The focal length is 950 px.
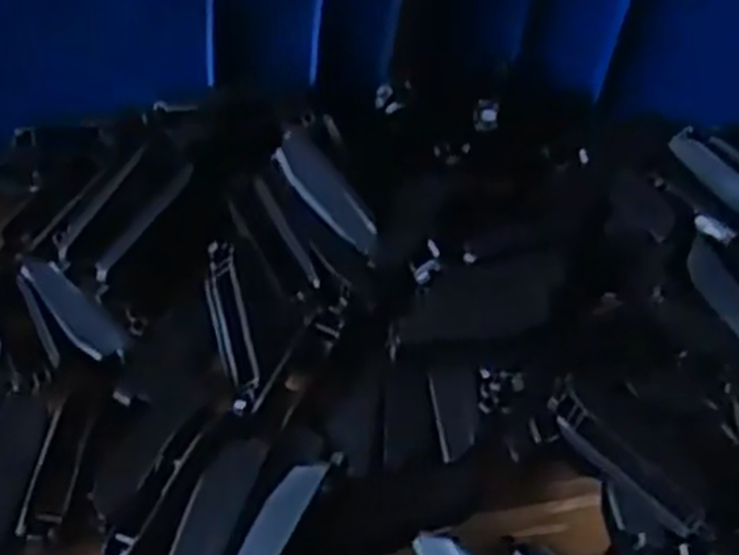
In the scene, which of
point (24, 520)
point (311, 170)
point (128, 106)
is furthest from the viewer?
point (128, 106)

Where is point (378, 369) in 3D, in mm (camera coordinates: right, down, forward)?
(4, 37, 377)

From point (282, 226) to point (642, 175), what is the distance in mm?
191

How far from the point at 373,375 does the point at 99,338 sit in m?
0.111

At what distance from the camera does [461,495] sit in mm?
357

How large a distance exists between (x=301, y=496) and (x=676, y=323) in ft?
0.594

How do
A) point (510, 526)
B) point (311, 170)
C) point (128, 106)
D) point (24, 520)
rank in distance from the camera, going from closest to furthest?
point (24, 520) → point (510, 526) → point (311, 170) → point (128, 106)

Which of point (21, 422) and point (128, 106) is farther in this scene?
point (128, 106)

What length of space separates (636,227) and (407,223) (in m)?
0.116

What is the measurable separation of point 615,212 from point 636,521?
16.9cm

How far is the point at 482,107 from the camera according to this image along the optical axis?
485 millimetres

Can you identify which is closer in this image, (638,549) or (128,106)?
(638,549)

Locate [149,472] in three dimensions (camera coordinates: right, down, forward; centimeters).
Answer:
(-7.9, 7.0, 33.7)

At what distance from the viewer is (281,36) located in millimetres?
454

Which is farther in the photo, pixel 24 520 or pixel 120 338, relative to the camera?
pixel 120 338

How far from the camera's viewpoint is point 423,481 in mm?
355

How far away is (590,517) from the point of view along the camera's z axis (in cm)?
36.3

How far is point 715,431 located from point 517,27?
0.732 ft

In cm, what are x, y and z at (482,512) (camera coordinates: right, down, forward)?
(4.3, 8.8, 35.8)

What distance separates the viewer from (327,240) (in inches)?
16.05

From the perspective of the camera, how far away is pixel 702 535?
0.337m

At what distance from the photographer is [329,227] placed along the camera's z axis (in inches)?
16.19

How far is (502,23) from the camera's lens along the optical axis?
47.7 cm
